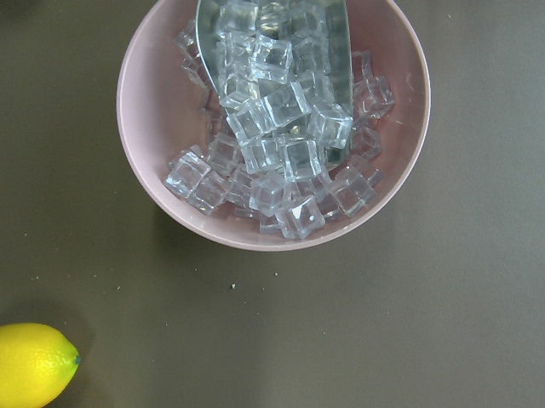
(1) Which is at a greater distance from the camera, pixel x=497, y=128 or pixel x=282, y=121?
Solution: pixel x=497, y=128
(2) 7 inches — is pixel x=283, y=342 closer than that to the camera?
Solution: no
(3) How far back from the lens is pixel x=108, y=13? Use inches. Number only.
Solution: 14.6
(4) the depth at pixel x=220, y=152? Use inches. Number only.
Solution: 11.6
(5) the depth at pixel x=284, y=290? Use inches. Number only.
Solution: 13.1
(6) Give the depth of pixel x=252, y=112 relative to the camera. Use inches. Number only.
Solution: 10.2
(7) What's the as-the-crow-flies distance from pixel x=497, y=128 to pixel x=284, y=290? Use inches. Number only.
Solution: 9.0
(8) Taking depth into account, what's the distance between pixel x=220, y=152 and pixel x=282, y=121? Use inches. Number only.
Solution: 2.4
